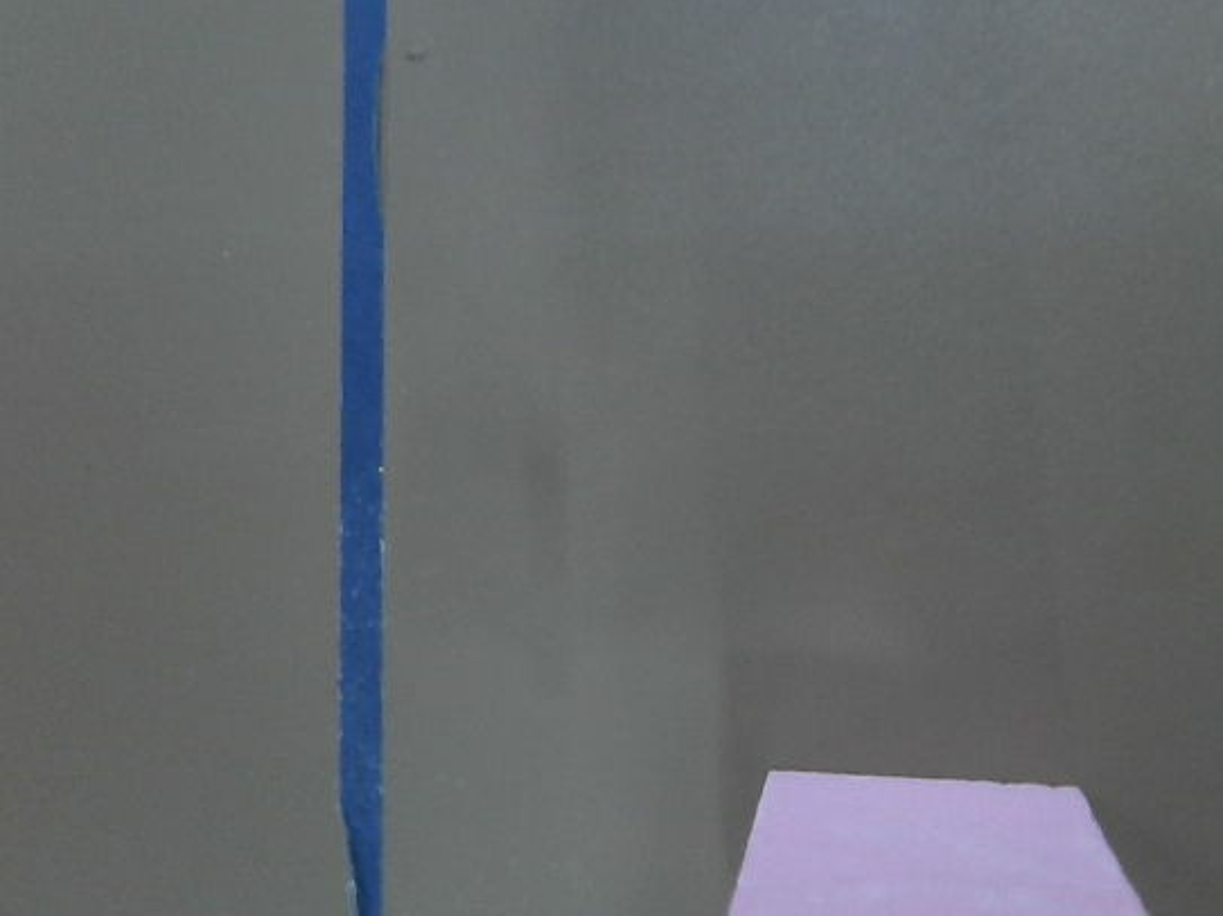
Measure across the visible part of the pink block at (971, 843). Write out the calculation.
Actual size ≈ 6.2 cm
Opposite edges: (750, 843), (1106, 843)
Size in the image = 1106 - 750 = 356 px
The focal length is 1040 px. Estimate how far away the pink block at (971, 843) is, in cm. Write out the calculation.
Distance from the camera = focal length · actual size / size in the image = 1040 · 6.2 / 356 = 18.1 cm
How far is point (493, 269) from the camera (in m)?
0.221
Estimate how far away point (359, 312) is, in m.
0.226
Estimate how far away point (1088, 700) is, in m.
0.202
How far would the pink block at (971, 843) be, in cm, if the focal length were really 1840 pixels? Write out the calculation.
Distance from the camera = focal length · actual size / size in the image = 1840 · 6.2 / 356 = 32.0 cm
